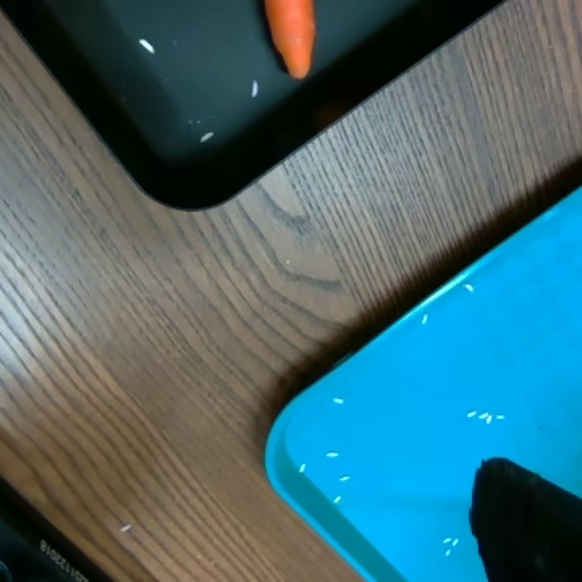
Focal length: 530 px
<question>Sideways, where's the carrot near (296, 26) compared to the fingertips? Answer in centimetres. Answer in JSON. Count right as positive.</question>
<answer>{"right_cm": 2.7}</answer>
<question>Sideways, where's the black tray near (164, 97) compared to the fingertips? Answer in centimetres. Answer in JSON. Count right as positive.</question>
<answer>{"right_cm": -2.4}</answer>
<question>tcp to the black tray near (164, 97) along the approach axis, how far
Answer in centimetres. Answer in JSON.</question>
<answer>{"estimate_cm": 15.2}</answer>
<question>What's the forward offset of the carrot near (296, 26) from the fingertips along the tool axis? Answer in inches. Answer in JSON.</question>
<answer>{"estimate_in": 5.7}</answer>
